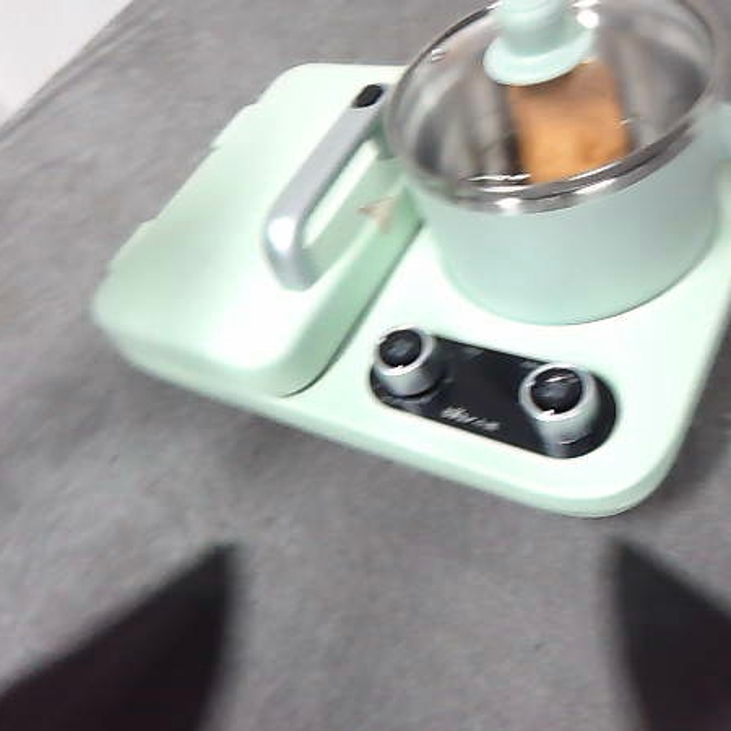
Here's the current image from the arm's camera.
For a straight-on approach to the lid @ 458,125, shift the end effector 2.1 centimeters to the right and 6.1 centimeters up.
The approach depth from the fingertips to the lid @ 458,125 is about 30.7 centimeters.
